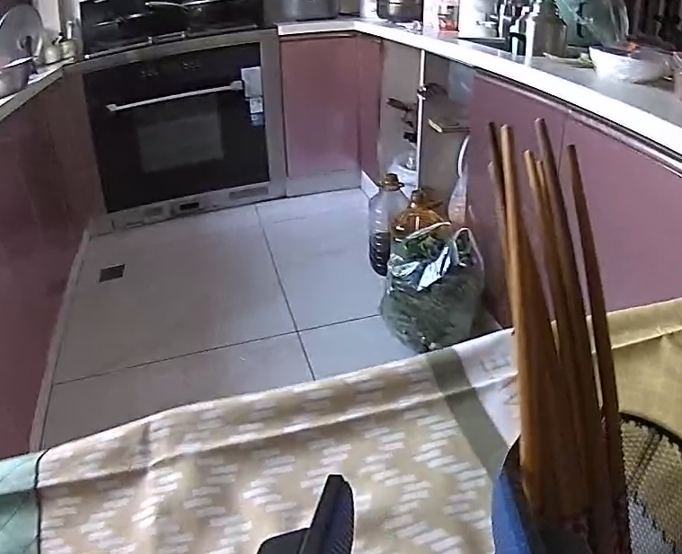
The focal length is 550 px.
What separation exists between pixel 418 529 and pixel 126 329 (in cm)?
163.9

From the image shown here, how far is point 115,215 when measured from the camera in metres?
2.344

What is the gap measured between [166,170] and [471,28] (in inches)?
54.73

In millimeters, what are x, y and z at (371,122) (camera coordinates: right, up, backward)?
(118, 666, -2320)

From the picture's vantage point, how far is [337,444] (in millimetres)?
326

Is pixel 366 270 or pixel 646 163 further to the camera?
pixel 366 270

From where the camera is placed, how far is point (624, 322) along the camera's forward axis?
0.408 metres

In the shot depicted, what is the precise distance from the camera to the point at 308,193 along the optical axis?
8.420 feet

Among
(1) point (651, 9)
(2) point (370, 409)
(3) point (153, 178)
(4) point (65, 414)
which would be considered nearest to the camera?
(2) point (370, 409)

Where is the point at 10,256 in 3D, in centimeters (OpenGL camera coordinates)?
(-91.1, 8.5, -132.5)

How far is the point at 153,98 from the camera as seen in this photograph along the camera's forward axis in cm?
214.9

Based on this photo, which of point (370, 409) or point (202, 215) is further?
point (202, 215)

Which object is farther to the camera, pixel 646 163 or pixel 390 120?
pixel 390 120

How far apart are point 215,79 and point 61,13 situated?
984 mm

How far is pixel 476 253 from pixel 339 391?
1.136 m

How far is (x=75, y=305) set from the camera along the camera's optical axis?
74.02 inches

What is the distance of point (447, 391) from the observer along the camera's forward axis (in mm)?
355

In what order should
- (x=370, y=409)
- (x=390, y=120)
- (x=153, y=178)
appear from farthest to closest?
(x=153, y=178) → (x=390, y=120) → (x=370, y=409)

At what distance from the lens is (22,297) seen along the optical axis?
1370 millimetres

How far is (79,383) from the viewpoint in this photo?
151.1cm

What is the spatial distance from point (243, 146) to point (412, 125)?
828 mm

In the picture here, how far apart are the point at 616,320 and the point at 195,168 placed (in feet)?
7.230

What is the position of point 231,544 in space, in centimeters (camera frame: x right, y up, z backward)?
(-6.3, -14.0, -26.8)
